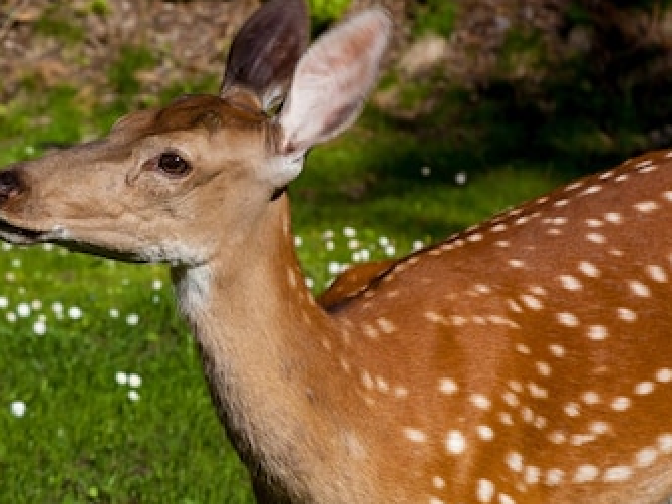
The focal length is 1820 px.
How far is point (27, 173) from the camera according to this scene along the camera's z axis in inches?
166

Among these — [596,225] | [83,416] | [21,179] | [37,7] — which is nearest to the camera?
[21,179]

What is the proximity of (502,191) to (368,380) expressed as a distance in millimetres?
7538

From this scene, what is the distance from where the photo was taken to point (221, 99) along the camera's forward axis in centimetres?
462

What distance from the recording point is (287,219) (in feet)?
15.3

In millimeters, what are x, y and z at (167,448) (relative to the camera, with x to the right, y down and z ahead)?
(-713, 833, 7676)

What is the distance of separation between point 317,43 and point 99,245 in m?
0.74

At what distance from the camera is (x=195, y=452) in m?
7.58

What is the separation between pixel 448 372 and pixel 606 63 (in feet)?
30.1

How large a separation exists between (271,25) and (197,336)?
3.22ft

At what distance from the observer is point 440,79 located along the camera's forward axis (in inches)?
547

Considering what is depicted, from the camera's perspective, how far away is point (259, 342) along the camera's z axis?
4497 millimetres

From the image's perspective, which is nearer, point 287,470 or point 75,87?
point 287,470

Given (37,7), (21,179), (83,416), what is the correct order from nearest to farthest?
1. (21,179)
2. (83,416)
3. (37,7)

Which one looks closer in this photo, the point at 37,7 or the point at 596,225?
the point at 596,225

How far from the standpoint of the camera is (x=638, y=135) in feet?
43.3

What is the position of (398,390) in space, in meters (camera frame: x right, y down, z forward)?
(0.16, 0.37, 4.82)

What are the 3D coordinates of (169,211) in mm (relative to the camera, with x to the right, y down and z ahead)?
(-399, -96, 4338)

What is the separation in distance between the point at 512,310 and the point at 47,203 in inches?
60.2

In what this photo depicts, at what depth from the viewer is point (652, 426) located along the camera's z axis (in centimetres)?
522

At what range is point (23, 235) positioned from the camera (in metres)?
4.18

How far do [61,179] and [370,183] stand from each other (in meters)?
8.19
